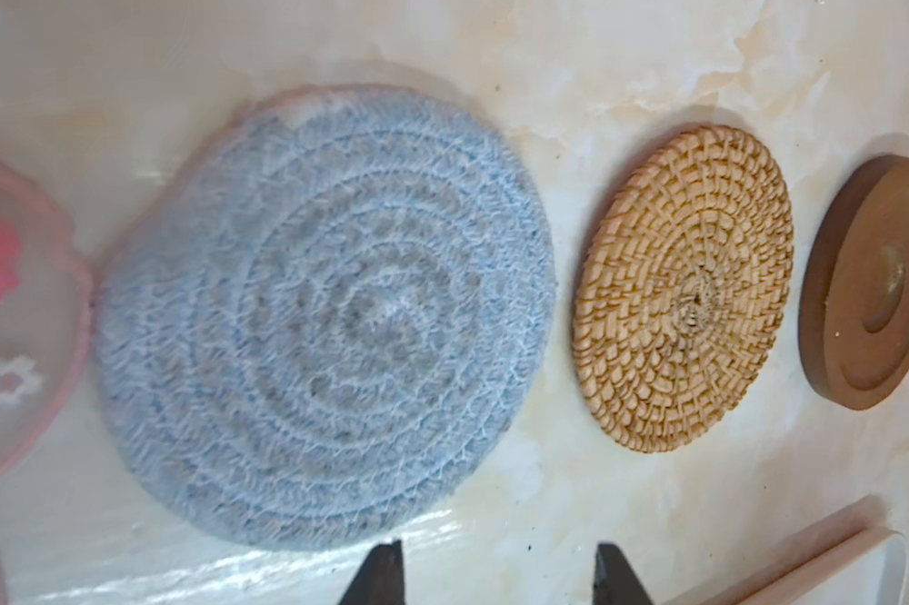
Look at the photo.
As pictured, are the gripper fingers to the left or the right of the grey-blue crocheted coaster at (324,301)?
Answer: right
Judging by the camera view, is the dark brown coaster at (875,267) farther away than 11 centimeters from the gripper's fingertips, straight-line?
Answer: yes
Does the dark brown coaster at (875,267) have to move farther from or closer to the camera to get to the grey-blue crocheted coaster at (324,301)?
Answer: closer
